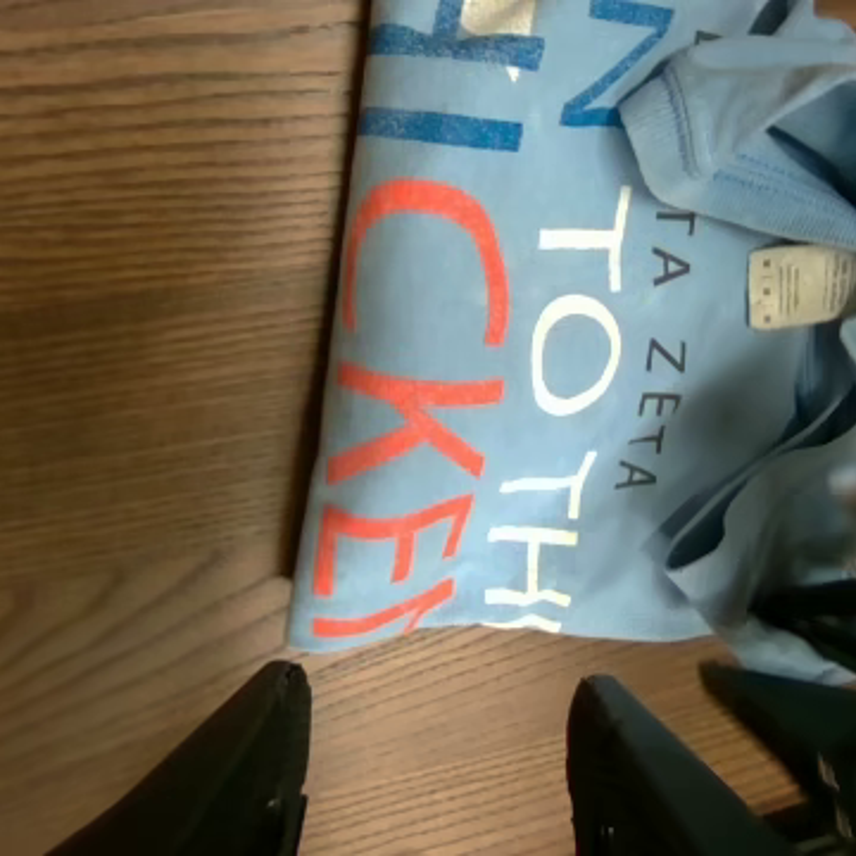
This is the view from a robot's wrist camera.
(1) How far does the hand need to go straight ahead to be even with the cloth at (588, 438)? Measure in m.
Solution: 0.154m
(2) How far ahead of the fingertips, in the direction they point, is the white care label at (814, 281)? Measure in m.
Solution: 0.174m
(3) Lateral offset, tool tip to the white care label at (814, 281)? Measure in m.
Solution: right: 0.120m
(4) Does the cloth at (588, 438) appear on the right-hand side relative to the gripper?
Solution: yes
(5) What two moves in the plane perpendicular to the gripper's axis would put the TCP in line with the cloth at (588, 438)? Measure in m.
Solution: right: 0.047m, down: 0.041m
